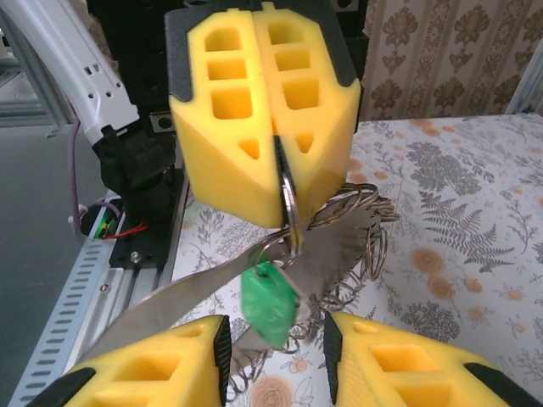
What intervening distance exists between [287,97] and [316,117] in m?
0.013

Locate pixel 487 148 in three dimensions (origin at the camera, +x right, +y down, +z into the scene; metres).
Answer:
(0.389, -0.099, 0.598)

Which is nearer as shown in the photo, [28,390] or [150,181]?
[28,390]

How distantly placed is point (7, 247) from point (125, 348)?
50.6cm

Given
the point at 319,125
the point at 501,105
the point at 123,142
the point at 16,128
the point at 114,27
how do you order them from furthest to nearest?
the point at 501,105 > the point at 16,128 > the point at 123,142 > the point at 114,27 > the point at 319,125

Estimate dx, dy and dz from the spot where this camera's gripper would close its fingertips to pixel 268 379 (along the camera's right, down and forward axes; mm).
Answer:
(-6, 135, 225)

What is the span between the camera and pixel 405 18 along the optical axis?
2.059 feet

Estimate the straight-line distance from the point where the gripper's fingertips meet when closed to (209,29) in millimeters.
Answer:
88

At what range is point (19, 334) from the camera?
1.172 feet

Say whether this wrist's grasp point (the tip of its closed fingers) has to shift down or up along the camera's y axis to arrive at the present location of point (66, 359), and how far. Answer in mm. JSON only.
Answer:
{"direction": "down", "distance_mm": 125}

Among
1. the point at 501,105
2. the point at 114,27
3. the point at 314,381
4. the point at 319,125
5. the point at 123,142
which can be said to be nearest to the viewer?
the point at 319,125

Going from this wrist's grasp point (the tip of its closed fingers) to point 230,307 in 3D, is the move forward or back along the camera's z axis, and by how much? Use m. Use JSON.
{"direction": "forward", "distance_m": 0.283}

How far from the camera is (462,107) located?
76.4cm

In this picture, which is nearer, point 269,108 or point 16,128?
point 269,108

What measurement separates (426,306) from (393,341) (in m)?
0.343

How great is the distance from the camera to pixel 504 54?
27.01 inches

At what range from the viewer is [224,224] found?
1.552 ft

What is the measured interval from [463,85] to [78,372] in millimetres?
859

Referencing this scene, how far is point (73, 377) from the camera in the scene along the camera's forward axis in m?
0.062

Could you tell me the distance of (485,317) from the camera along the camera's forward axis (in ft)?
1.179

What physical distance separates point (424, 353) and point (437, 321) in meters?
0.339

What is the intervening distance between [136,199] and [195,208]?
0.095m

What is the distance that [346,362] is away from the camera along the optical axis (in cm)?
7.3

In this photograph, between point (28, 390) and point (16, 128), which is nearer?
point (28, 390)

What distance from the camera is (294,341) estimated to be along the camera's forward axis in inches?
13.39

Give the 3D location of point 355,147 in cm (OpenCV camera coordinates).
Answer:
(14.9, -10.2, 60.9)

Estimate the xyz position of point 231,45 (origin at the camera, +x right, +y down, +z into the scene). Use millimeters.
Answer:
(-13, -47, 99)
